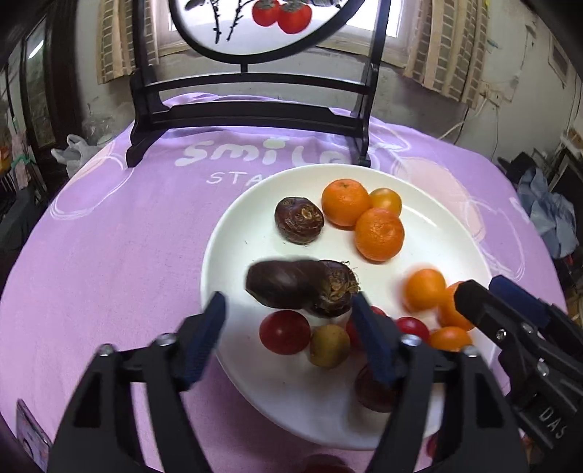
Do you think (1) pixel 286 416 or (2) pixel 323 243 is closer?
(1) pixel 286 416

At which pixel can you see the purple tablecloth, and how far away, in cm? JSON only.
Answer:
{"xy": [120, 254], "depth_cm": 17.2}

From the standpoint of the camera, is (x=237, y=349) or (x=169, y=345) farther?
(x=237, y=349)

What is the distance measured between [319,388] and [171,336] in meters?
0.099

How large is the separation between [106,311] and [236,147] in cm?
25.7

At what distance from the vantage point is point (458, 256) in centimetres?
18.6

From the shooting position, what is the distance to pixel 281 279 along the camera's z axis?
0.110m

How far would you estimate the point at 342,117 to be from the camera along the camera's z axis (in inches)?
11.02

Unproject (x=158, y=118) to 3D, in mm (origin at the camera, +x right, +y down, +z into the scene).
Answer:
(-217, -204, 289)

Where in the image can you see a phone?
(31, 433)

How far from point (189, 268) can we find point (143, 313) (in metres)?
0.056

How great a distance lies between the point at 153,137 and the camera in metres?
0.307

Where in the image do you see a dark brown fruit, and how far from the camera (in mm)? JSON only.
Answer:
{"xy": [282, 286], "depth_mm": 110}

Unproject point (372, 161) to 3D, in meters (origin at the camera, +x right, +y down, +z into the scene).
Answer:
(0.124, -0.115, 0.299)

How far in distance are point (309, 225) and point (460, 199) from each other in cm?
24.6

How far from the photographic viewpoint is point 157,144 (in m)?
0.310

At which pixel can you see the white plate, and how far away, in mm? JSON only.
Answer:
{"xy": [441, 226], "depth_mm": 205}

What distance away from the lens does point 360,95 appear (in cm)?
25.7

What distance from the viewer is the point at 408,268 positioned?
0.616 feet

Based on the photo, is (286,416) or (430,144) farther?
(430,144)

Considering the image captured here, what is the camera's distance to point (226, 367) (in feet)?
0.333

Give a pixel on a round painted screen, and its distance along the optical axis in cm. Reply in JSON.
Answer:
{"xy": [247, 108], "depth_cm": 28.6}
